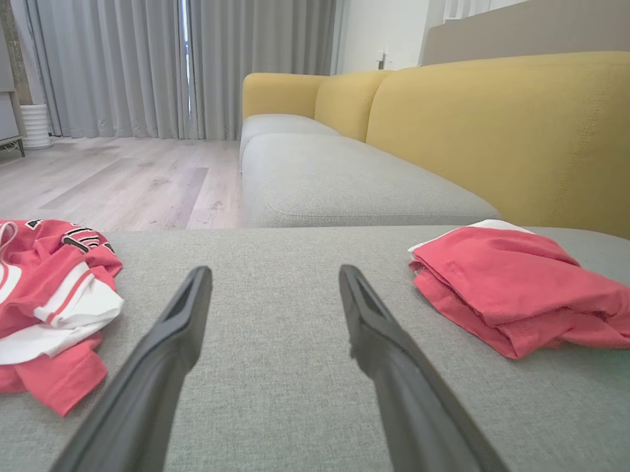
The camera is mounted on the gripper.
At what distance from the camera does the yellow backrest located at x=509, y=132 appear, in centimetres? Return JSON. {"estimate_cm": 82.8}
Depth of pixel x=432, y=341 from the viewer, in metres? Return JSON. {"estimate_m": 0.259}
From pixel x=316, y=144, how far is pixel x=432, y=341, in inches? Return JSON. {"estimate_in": 41.4}
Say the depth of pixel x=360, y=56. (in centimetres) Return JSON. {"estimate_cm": 265.6}
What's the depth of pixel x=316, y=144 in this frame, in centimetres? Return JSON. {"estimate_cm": 121.9}
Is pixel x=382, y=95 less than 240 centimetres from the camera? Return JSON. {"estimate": true}
